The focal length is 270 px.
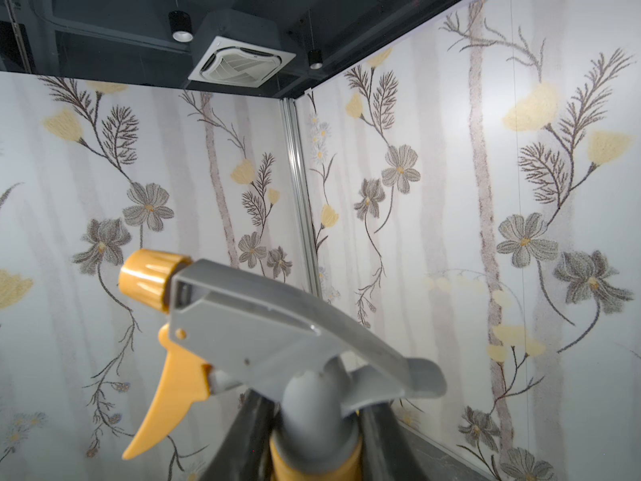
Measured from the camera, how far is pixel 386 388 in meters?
0.079

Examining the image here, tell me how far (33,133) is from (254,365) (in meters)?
0.736

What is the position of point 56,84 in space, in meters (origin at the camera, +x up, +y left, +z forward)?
(0.298, 0.542, 0.530)

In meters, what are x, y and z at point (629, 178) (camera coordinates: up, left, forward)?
(0.085, -0.458, 0.416)

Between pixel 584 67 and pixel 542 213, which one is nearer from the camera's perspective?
pixel 584 67

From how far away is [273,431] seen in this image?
81 mm

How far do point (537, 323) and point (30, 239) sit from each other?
39.22 inches

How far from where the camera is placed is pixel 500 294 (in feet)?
1.879

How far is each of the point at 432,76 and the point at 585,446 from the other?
28.45 inches

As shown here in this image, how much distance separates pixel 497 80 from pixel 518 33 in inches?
2.72

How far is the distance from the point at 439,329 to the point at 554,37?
0.569 meters

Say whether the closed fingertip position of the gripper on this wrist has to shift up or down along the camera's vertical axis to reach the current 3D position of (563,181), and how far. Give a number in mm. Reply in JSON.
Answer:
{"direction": "up", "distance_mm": 141}

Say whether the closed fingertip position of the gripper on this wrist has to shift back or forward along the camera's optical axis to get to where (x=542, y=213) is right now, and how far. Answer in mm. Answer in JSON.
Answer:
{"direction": "forward", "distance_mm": 404}

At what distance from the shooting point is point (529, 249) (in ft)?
1.719

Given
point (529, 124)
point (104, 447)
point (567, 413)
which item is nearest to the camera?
point (529, 124)

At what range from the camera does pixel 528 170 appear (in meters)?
0.502

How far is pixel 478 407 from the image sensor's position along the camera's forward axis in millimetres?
645

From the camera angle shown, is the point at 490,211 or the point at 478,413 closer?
the point at 490,211

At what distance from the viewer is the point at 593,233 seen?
457mm

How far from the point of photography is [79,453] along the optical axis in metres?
0.574

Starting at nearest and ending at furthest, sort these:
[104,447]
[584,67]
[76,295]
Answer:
[584,67] → [76,295] → [104,447]

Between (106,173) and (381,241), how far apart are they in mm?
685

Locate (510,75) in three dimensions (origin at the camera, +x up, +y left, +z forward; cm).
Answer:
(27.7, -34.2, 49.4)

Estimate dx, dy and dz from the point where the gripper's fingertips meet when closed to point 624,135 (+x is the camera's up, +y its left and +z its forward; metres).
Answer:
(0.193, -0.450, 0.315)

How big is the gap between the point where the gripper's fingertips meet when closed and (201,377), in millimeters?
41

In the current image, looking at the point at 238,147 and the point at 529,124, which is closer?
the point at 529,124

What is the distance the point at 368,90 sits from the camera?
0.707m
